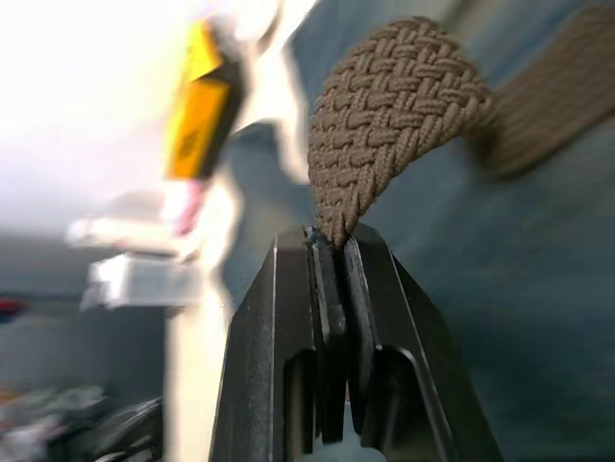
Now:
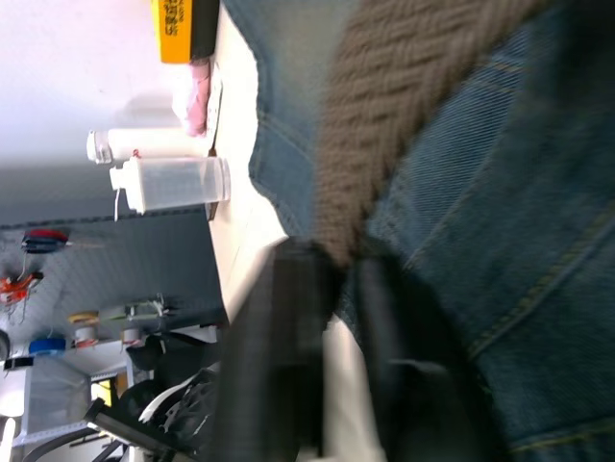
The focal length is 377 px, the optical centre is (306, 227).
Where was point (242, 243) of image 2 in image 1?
[205, 349]
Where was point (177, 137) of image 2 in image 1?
[159, 233]
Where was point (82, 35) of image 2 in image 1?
[97, 137]
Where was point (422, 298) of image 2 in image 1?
on the gripper
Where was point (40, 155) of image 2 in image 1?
[18, 228]
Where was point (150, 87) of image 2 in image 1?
[145, 187]
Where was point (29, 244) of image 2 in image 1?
out of view
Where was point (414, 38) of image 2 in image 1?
moved
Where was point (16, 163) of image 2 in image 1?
out of view
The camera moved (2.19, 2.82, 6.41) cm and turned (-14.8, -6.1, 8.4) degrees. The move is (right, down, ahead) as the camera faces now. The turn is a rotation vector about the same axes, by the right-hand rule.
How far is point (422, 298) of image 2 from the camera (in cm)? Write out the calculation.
Same point in image 1: it moves with the camera, so can't triangulate
Estimated depth: about 7.0 cm
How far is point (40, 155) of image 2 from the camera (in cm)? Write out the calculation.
Same point in image 1: (18, 228)
Lens distortion: small
Corrected for the turn = (18, 228) rotated by (14.8, 6.1, -8.4) degrees = (69, 170)
Disparity in x = 69 - 40 = 29 px
Pixels from centre = 69 - 306 = -237 px
Depth = (focal length * move right - pixels from centre * move ahead) / disparity = (377 * 2.19 - (-237) * 6.41) / 29 = (825.63 - (-1519.17)) / 29 = 2344.8 / 29 = 80.9 cm
